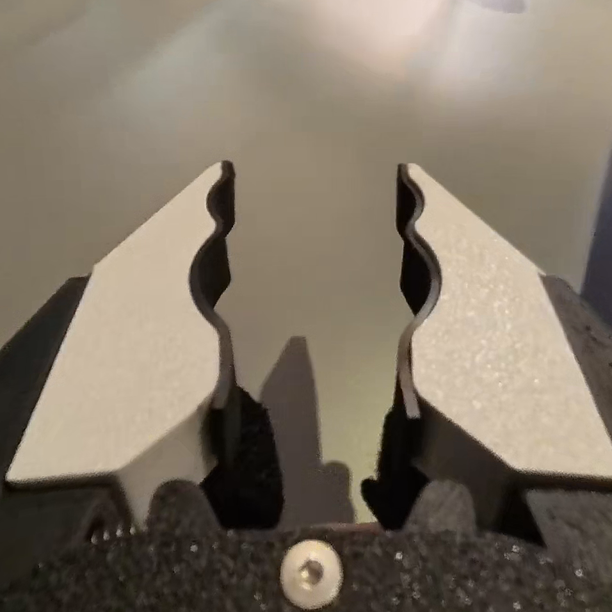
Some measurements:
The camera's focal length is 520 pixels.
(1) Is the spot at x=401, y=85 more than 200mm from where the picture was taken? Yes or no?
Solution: Yes
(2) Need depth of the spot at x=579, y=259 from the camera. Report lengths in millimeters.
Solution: 234mm or so.
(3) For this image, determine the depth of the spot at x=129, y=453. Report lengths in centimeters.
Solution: Maybe 6.9cm.
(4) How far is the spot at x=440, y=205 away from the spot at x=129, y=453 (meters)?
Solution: They're about 0.076m apart.
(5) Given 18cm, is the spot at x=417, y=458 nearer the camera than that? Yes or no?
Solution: Yes
